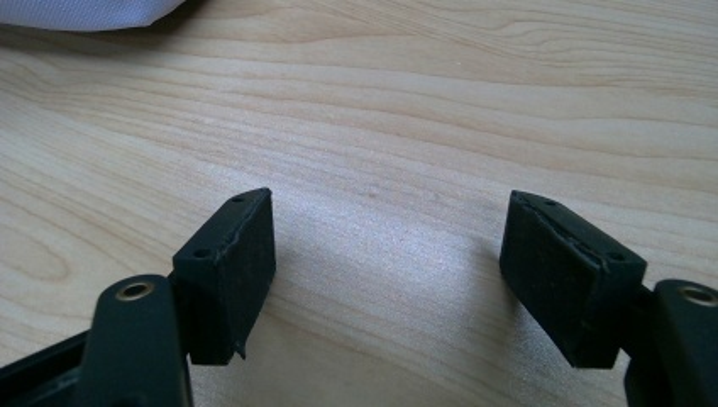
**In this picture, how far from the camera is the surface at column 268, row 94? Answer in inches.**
5.4 inches

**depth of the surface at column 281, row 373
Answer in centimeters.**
9.2 centimeters

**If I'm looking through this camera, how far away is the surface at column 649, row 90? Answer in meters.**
0.139 meters

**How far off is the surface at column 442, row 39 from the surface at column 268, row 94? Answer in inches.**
3.0 inches

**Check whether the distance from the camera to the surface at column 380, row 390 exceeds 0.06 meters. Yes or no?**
yes

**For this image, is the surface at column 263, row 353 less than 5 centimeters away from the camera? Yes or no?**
no

